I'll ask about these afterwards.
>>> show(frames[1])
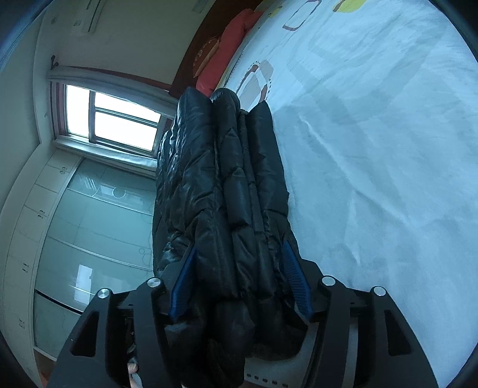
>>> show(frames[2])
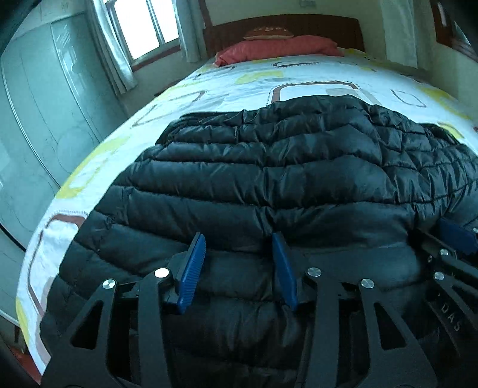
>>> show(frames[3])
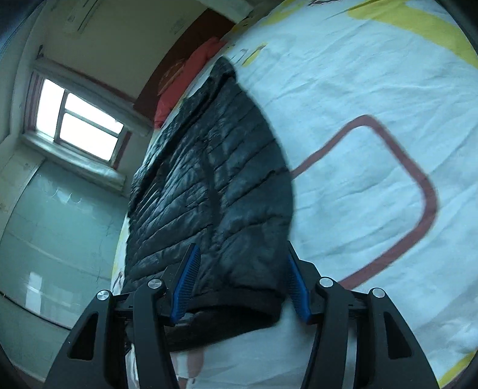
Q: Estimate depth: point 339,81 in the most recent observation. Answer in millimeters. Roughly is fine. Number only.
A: 114
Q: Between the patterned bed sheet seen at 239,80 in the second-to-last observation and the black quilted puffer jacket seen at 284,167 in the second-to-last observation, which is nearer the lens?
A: black quilted puffer jacket
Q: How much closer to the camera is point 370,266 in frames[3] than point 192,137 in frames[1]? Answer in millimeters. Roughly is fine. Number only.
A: 94
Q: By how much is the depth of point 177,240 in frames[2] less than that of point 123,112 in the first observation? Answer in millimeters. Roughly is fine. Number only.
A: 1535
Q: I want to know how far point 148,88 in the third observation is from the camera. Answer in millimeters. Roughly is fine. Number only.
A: 1468
